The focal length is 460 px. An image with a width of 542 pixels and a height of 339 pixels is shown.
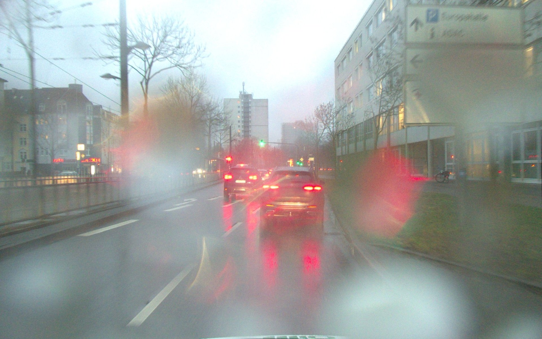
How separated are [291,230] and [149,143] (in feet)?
45.0

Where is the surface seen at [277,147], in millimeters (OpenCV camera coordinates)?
(68, -494, 12313)

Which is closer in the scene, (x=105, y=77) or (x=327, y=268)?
(x=327, y=268)

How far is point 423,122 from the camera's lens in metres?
10.0

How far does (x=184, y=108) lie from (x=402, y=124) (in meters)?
28.4

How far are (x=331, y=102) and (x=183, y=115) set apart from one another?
2827 centimetres

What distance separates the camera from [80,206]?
12793 mm

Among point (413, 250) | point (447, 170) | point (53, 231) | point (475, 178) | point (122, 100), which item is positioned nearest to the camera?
point (413, 250)

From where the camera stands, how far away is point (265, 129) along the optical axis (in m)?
12.3

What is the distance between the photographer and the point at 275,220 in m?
12.3

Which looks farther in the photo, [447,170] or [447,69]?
[447,170]

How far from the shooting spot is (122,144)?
17.8 metres

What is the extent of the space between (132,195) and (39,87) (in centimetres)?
692

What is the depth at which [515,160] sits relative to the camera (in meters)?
23.3

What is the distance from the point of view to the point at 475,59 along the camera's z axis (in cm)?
994

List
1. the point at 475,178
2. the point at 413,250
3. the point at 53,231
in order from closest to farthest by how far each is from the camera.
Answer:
the point at 413,250 < the point at 53,231 < the point at 475,178

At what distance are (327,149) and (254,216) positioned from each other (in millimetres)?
2596

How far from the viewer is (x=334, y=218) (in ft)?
40.3

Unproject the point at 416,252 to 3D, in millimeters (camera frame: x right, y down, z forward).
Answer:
(2531, 1463, 8155)

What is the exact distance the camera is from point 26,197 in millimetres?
9897

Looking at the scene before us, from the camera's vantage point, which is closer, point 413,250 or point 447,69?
point 413,250

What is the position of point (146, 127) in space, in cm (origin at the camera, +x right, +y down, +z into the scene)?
(-667, -191, 2352)

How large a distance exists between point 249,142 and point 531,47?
6.90 m
